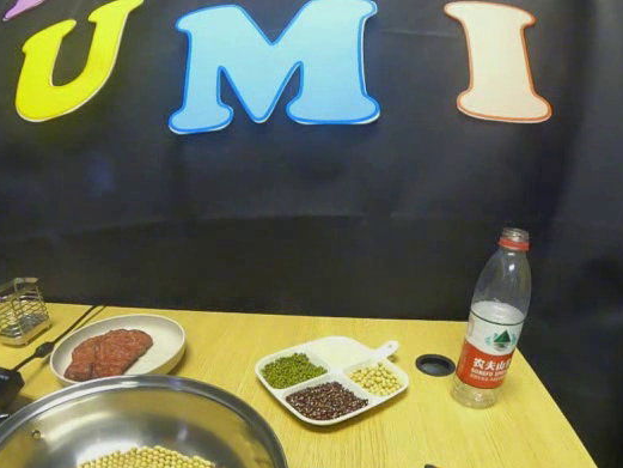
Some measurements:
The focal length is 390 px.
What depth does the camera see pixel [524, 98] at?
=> 57.2 centimeters
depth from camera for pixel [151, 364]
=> 48.3 centimeters
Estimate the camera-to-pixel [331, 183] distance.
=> 64.5 centimeters
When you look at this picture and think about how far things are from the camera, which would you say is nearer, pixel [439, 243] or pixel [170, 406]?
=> pixel [170, 406]
